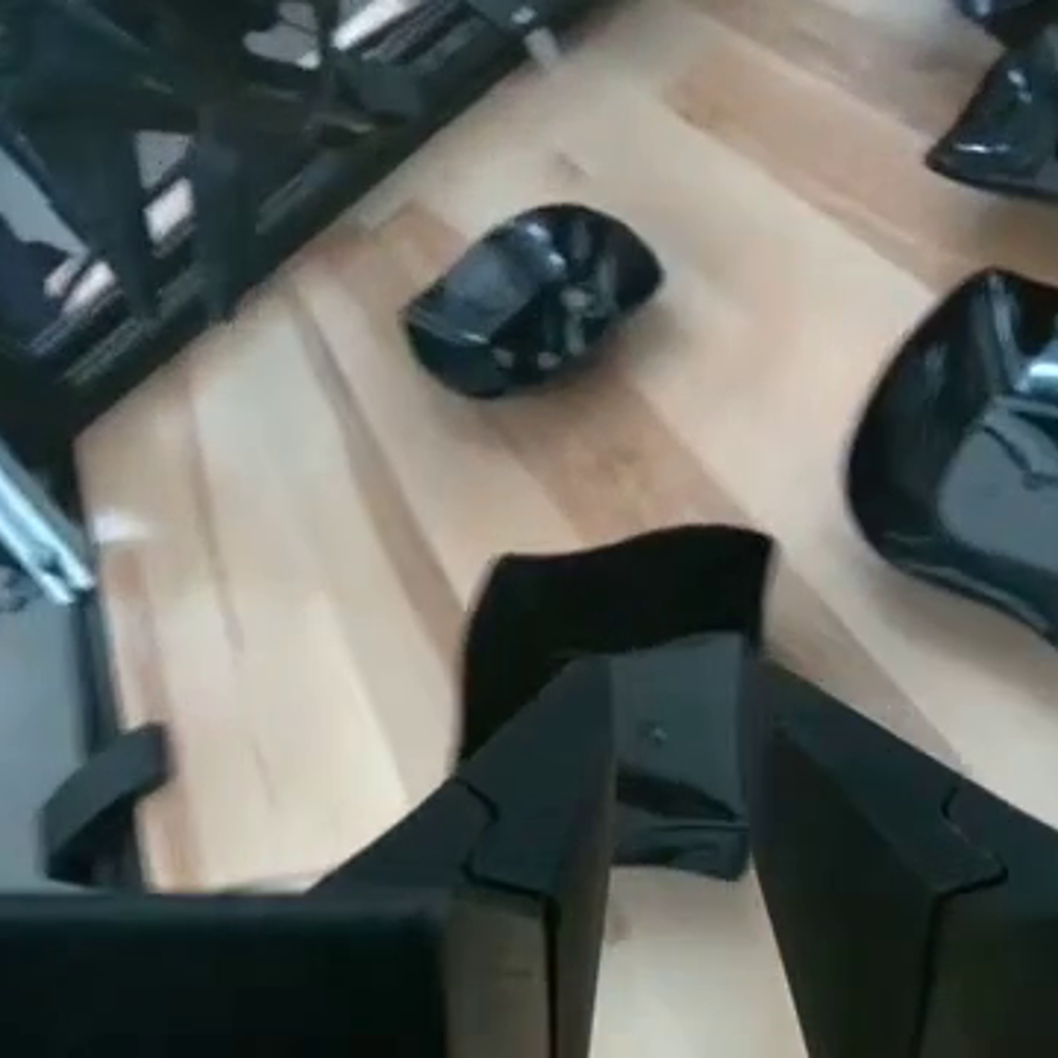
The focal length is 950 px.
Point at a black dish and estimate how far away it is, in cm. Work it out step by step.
Location: (509, 321)
Edge pixels: (444, 383), (621, 225)
Apparent size = √((621 - 444)² + (383 - 225)²) = 237 px
Physical size ≈ 8.1 cm
Depth = focal length × physical size / apparent size = 950 × 8.1 / 237 = 32.5 cm
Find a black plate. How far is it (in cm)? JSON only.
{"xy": [1044, 445], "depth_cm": 21.9}
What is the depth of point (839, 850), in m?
0.074
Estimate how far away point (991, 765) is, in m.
0.211
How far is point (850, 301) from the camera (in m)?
0.288
